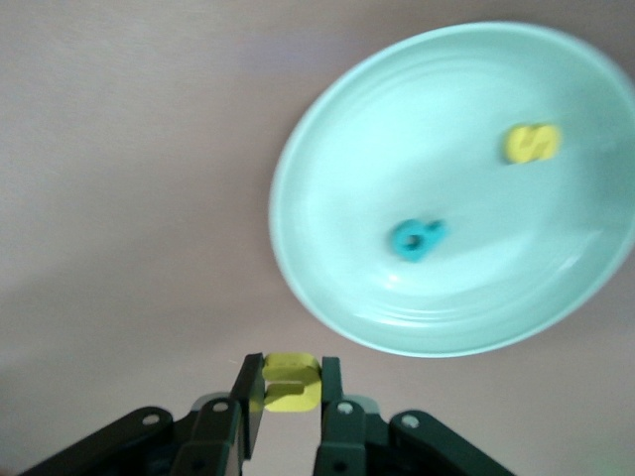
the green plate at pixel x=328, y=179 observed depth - 0.222 m
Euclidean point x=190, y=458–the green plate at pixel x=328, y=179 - 0.162 m
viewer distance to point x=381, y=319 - 0.262 m
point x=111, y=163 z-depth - 0.229 m
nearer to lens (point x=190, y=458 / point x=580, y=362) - point x=190, y=458
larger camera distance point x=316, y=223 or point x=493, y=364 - point x=493, y=364
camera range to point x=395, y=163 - 0.216 m
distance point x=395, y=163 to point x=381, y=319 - 0.108 m
